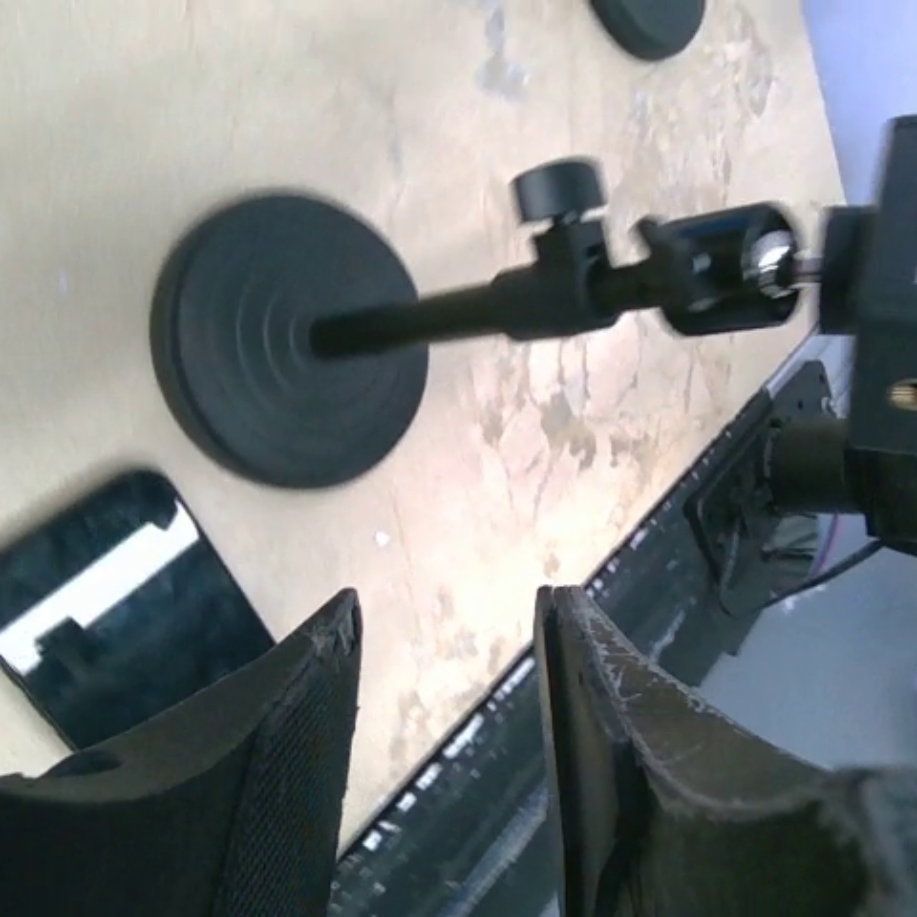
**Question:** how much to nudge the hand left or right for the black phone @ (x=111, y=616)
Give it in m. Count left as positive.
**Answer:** +0.120

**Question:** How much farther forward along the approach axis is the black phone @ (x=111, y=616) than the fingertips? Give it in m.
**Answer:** 0.060

